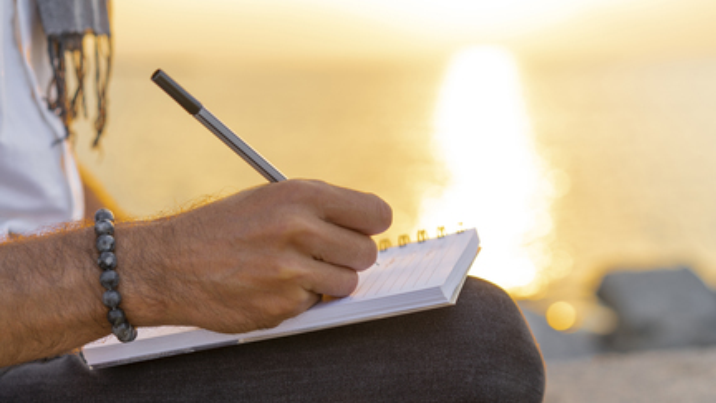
dist the scarf tassel at (77, 75) to the spiral notebook at (367, 302)? Reply in plain English.
Answer: Straight line: 31 centimetres.
How far is the scarf tassel at (77, 75) from where the picture was taken? Reply in plain English.
Answer: Somewhere near 65 centimetres.
What is the distance between the camera and the spiral notebook at (367, 302)? Reply in plain English.
Answer: Somewhere near 45 centimetres.
Which of the point at (214, 279) and the point at (10, 128) is the camera farther from? Reply in plain English.
Answer: That would be the point at (10, 128).
From this vantage point, how far off is the point at (269, 317)? Reply in plain English.
Answer: Roughly 45 centimetres.
